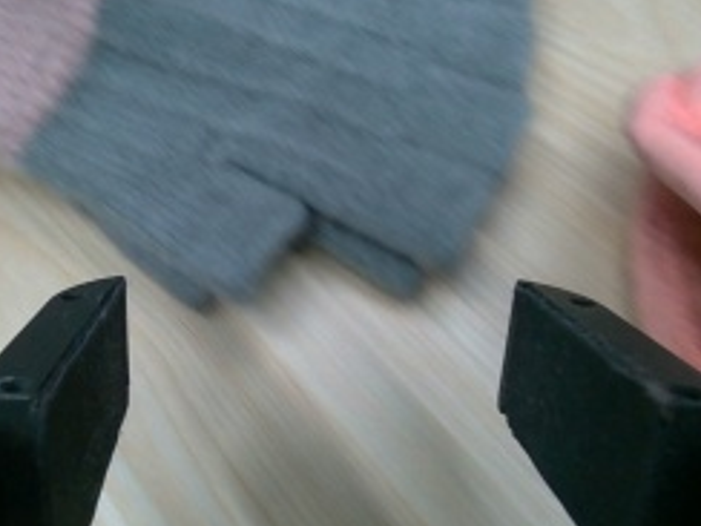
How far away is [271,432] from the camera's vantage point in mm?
130

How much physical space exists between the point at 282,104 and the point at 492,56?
0.054 metres

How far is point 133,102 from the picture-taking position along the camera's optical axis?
15.3cm

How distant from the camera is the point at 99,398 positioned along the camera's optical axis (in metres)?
0.076

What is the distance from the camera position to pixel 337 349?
0.138 meters

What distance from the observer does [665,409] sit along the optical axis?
68mm

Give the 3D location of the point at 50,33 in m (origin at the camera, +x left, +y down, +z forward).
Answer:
(0.078, -0.060, 0.153)

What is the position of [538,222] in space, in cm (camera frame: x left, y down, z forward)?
(-4.3, -0.9, 15.3)

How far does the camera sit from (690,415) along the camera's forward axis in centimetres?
6.8

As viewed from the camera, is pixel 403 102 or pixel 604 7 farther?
pixel 604 7

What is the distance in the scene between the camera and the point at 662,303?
13.6cm

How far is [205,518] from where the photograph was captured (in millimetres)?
122

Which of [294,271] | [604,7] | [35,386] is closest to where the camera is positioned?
[35,386]

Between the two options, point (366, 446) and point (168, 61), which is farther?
point (168, 61)

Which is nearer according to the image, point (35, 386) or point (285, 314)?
point (35, 386)

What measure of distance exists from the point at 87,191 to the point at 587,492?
4.79 inches

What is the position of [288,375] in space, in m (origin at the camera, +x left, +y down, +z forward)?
(0.014, 0.024, 0.135)

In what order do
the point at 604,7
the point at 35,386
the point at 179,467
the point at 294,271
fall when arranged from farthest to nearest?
1. the point at 604,7
2. the point at 294,271
3. the point at 179,467
4. the point at 35,386

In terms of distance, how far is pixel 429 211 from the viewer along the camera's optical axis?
0.145 metres

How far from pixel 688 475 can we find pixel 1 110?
6.28 inches

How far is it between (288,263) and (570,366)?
3.05 inches

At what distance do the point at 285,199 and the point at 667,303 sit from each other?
8.2 centimetres

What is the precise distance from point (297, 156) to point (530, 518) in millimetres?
90
